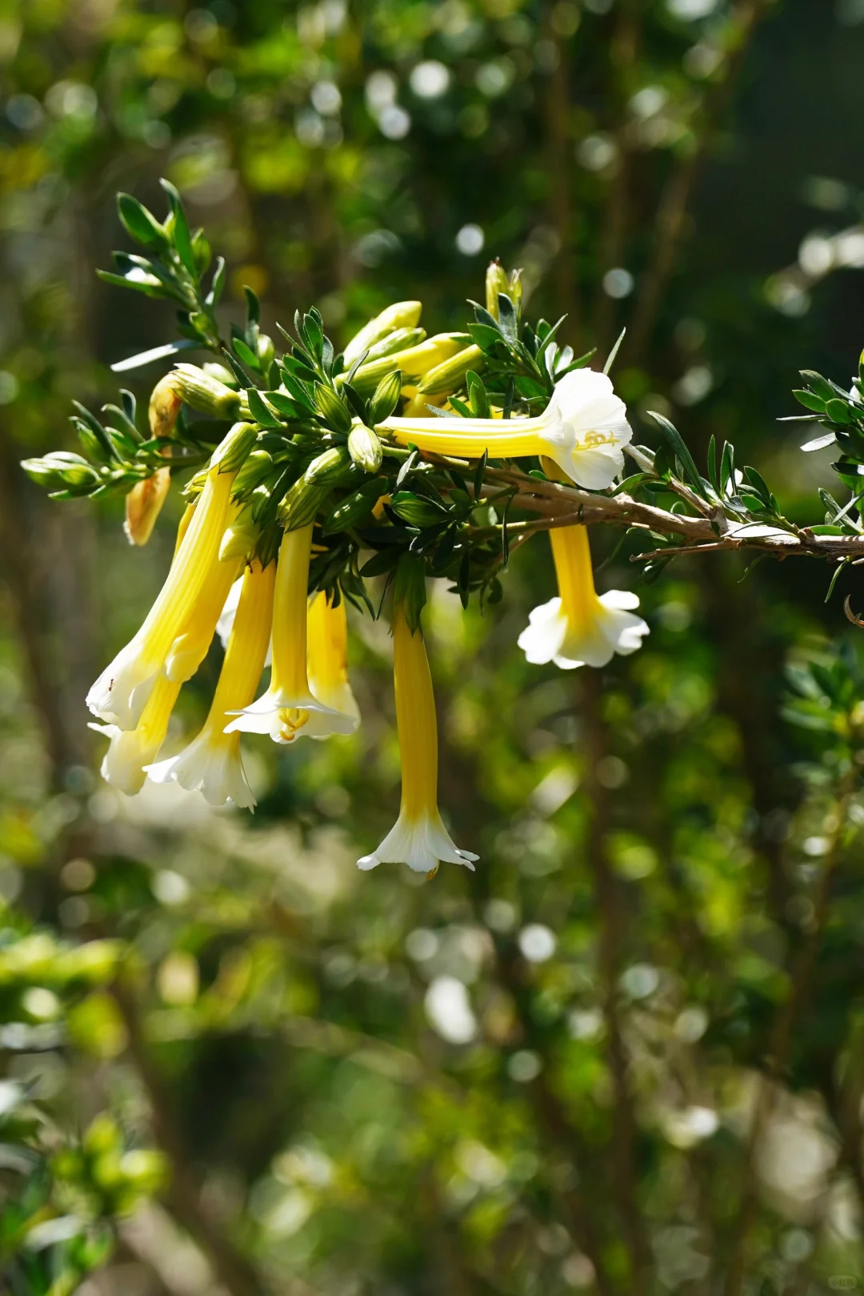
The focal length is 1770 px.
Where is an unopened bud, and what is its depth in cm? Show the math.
Pixel: (411, 360)
Edge pixels: (351, 384), (470, 337)
Apparent span = √((470 − 351)² + (384 − 337)²) = 128 px
Actual span ≈ 3.1 cm
Distance = focal length × actual span ÷ apparent span = 1770 × 3.1 ÷ 128 = 42.9 cm
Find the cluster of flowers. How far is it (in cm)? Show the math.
Pixel: (320, 622)
Edge pixels: (106, 735), (627, 435)
Apparent span = √((627 − 106)² + (735 − 435)²) = 601 px
Actual span ≈ 15.0 cm
Distance = focal length × actual span ÷ apparent span = 1770 × 15.0 ÷ 601 = 44.2 cm
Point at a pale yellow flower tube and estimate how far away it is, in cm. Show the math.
Pixel: (418, 765)
Edge pixels: (399, 604), (420, 871)
Apparent span = √((420 − 399)² + (871 − 604)²) = 268 px
Actual span ≈ 6.7 cm
Distance = focal length × actual span ÷ apparent span = 1770 × 6.7 ÷ 268 = 44.2 cm
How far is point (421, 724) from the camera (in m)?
0.45
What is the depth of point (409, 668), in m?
0.44
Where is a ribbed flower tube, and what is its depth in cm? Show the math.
Pixel: (165, 611)
Edge pixels: (110, 720), (232, 475)
Apparent span = √((232 − 110)² + (720 − 475)²) = 274 px
Actual span ≈ 6.9 cm
Distance = focal length × actual span ÷ apparent span = 1770 × 6.9 ÷ 274 = 44.6 cm
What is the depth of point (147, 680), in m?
0.45
